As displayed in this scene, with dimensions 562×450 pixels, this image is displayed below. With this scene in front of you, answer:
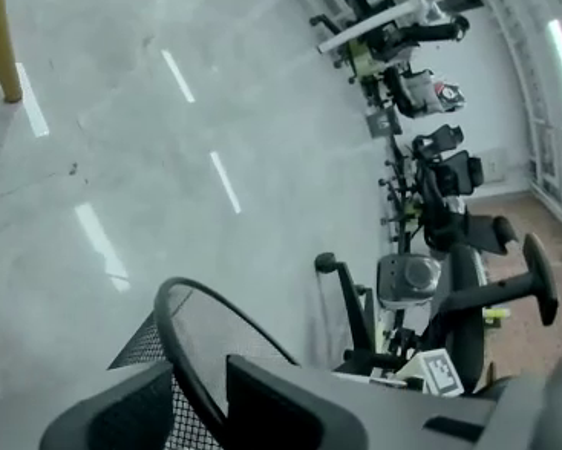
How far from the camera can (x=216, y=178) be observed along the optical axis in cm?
44.5

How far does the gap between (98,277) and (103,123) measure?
0.23 metres

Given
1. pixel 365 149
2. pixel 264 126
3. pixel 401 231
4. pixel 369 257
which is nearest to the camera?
pixel 264 126

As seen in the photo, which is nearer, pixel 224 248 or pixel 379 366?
pixel 224 248

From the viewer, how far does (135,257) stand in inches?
11.02

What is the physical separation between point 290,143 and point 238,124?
0.790 feet

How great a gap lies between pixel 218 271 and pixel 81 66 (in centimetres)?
43.0

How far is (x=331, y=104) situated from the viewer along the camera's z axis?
1.27 m

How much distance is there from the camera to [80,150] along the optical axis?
232 mm

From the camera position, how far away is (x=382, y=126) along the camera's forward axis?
2156 mm

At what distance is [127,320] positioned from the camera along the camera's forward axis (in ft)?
0.83

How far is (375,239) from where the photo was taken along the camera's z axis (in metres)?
1.62

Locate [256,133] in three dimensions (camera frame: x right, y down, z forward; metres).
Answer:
(-0.054, -0.235, 0.591)

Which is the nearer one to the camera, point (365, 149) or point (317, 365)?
point (317, 365)

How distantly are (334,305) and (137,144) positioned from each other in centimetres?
81.7

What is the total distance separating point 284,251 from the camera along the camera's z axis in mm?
609

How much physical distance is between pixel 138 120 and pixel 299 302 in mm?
585

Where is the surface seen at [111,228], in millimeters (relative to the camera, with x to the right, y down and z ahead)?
(-226, 0, 256)

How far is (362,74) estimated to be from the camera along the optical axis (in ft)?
9.22

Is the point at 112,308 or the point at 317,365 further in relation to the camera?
the point at 317,365

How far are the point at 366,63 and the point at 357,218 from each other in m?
2.53

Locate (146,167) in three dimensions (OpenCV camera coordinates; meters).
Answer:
(-0.204, -0.097, 0.318)

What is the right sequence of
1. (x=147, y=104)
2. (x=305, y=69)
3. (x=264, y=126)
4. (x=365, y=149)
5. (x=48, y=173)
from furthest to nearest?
1. (x=365, y=149)
2. (x=305, y=69)
3. (x=264, y=126)
4. (x=147, y=104)
5. (x=48, y=173)
